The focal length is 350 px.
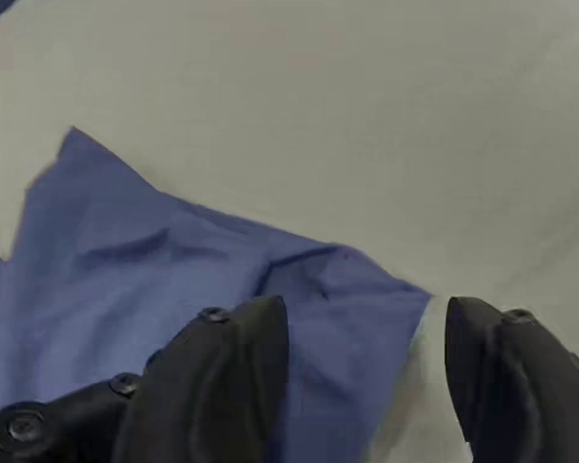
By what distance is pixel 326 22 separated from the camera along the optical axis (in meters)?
0.290

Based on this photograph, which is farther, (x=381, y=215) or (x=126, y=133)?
(x=126, y=133)

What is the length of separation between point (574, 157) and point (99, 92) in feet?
1.367

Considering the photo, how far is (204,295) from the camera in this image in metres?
0.179

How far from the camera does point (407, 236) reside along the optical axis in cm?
17.8

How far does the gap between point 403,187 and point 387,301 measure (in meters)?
0.070

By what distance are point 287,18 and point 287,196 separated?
216 millimetres

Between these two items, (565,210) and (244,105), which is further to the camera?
(244,105)

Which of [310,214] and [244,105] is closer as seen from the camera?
[310,214]

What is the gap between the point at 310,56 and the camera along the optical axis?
266 mm

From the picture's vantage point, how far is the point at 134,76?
0.301 meters

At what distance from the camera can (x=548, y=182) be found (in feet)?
0.560

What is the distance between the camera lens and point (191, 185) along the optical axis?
22.2cm

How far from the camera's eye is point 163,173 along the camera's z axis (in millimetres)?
232

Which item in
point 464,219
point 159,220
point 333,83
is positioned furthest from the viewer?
point 333,83

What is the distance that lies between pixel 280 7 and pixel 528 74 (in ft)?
0.869

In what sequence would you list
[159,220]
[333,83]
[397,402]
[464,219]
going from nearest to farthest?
[397,402], [464,219], [159,220], [333,83]

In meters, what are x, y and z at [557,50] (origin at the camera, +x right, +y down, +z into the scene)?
(0.246, -0.159, 0.219)

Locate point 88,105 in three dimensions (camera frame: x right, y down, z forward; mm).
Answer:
(-204, -109, 295)

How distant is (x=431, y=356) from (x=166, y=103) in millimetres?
262

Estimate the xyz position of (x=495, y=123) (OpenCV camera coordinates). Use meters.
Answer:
(0.140, -0.070, 0.198)

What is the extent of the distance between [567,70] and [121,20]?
539mm

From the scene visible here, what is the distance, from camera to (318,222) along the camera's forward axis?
0.193 m
